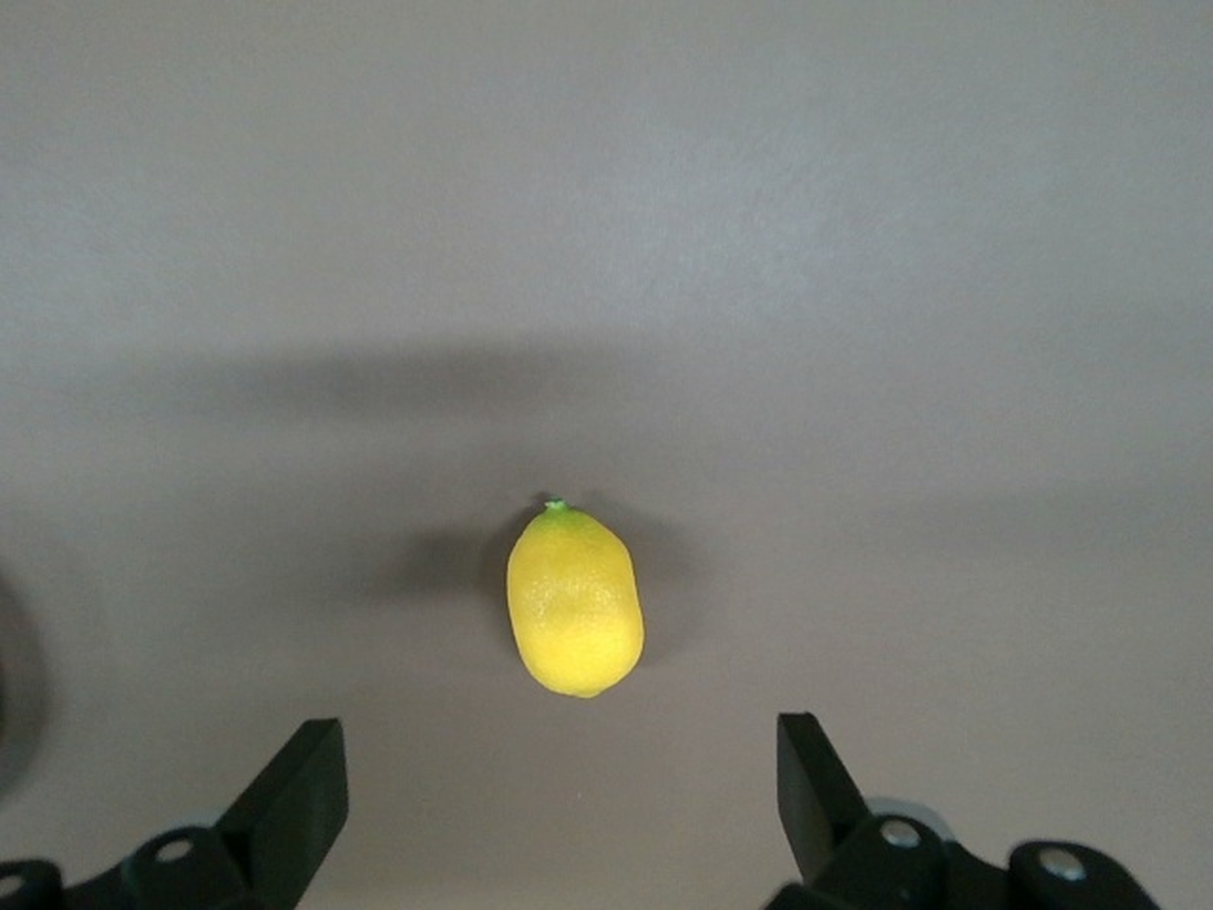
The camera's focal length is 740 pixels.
Operator: Edge to edge, how wide is the lemon (centimetres)? Reply in plain English.
Robot: 5.7 cm wide.
Operator: How long does the lemon measure from end to end (centimetres)? Reply in plain English.
Robot: My estimate is 9.2 cm.
